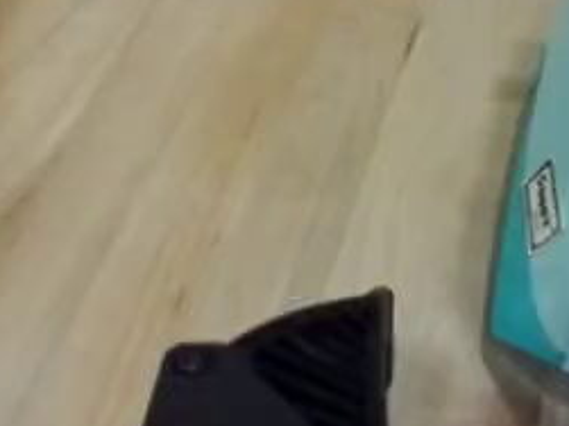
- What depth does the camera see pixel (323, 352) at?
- approximately 5.8 in
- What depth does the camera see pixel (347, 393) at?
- approximately 5.4 in
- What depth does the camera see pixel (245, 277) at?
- approximately 13.4 in
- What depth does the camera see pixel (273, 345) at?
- approximately 5.9 in
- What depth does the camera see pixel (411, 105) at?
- approximately 15.2 in
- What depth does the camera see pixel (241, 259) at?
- approximately 13.6 in
